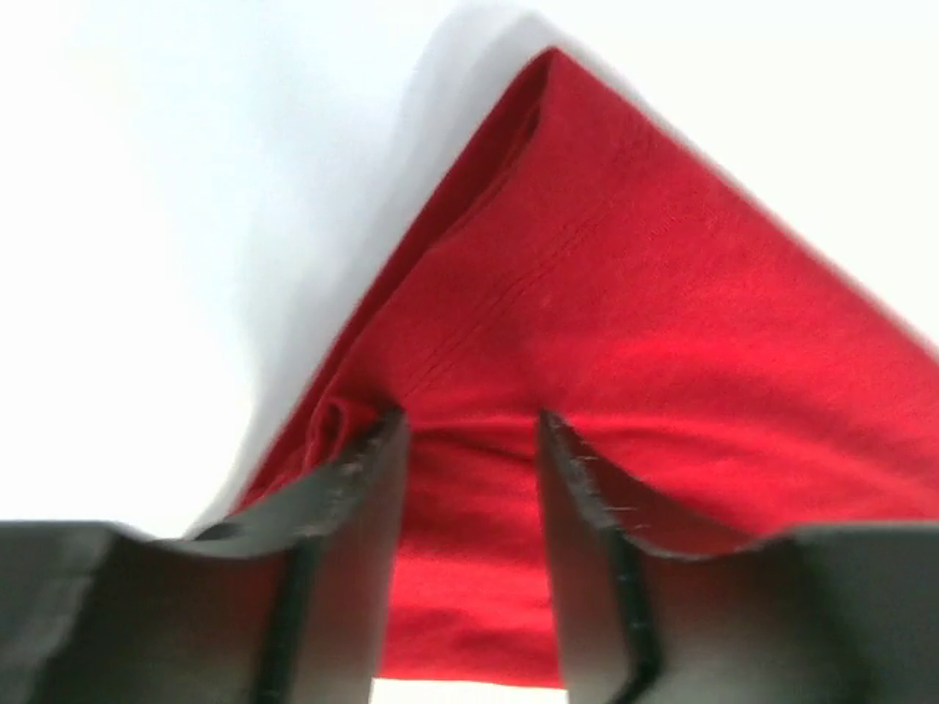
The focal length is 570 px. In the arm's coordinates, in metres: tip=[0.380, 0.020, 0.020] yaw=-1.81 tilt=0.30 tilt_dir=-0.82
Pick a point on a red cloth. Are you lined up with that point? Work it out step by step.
Red cloth: pixel (660, 294)
Spot straight below the gripper: (464, 410)
Offset right in the picture: about 0.052 m
Offset up in the picture: about 0.029 m
Picture right, in the arm's axes = (cos(yaw), sin(yaw)) = (cos(-1.81), sin(-1.81)) = (-0.237, -0.972)
Picture up, in the arm's axes = (-sin(yaw), cos(yaw)) = (0.972, -0.237)
Move = offset right * picture right + offset up * picture up = 0.052 * (-0.237, -0.972) + 0.029 * (0.972, -0.237) = (0.016, -0.057) m
New position = tip + move = (0.380, 0.020) + (0.016, -0.057) = (0.396, -0.037) m
Distance to move = sqrt(0.016^2 + (-0.057)^2) = 0.059 m
Lined up (within 0.02 m)? 0.059 >= 0.02, so no
